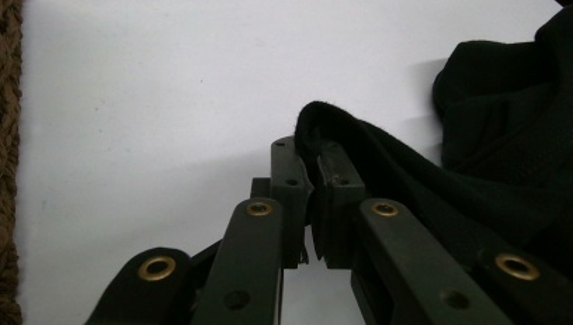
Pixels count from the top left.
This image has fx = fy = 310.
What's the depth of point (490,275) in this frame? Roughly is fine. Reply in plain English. Point (490,275) appears at a camera distance of 6 cm.
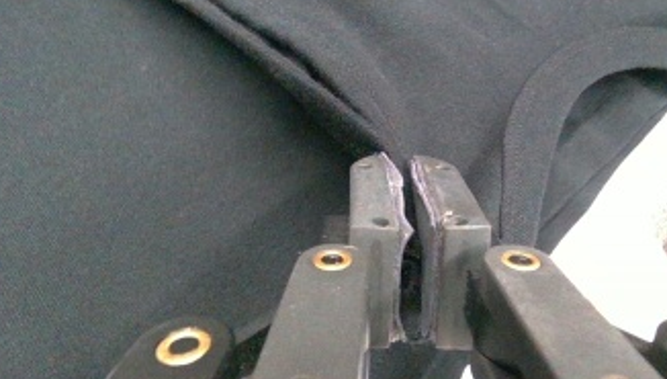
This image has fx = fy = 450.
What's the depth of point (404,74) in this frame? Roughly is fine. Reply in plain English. Point (404,74) appears at a camera distance of 15 cm.
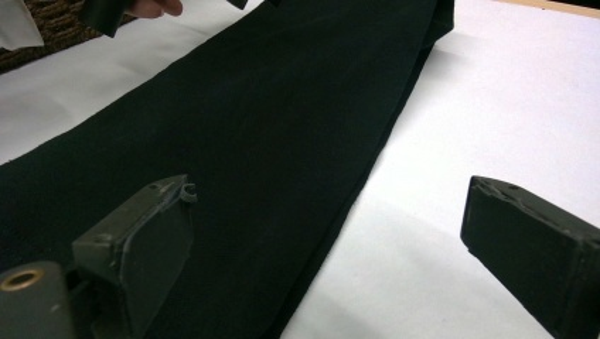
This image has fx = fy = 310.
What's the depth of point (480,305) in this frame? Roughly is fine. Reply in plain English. Point (480,305) appears at a camera distance of 14 cm.
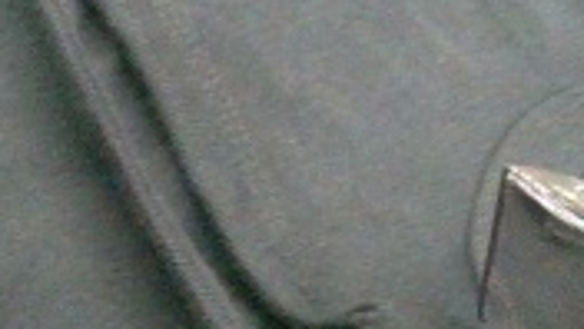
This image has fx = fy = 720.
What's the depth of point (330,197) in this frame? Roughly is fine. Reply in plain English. Point (330,197) appears at a camera distance of 12 cm.
